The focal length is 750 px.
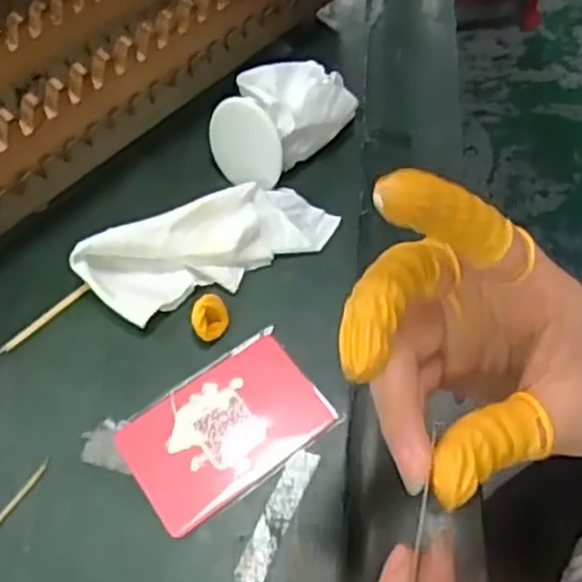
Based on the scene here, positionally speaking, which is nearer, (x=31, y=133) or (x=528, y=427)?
(x=528, y=427)

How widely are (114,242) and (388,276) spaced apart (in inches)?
6.99

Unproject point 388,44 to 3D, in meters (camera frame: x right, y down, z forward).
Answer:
(0.067, -0.170, 0.494)

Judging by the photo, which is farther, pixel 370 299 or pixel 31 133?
pixel 31 133

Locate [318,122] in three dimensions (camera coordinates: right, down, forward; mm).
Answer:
(15, -94, 403)

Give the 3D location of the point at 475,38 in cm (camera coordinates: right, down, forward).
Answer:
(40.1, -55.1, 156.2)

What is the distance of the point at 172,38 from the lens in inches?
14.83

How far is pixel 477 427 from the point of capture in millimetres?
243

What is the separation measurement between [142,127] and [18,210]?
0.082 meters

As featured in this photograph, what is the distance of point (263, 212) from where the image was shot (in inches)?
15.22

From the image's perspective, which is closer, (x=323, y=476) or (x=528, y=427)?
(x=528, y=427)

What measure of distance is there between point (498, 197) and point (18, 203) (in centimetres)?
116.7

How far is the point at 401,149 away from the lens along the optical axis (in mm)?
459

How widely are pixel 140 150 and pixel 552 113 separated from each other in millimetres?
1257

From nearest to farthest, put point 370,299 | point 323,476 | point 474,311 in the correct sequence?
point 370,299, point 474,311, point 323,476

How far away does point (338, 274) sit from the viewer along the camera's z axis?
394 millimetres

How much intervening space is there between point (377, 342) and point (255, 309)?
0.527 feet

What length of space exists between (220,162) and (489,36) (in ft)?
4.394

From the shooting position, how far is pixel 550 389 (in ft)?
0.833

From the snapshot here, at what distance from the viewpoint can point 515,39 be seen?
1583 mm

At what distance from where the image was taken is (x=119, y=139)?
0.392 m

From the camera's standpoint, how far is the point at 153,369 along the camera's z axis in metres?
0.360

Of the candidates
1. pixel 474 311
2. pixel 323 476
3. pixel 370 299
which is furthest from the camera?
pixel 323 476
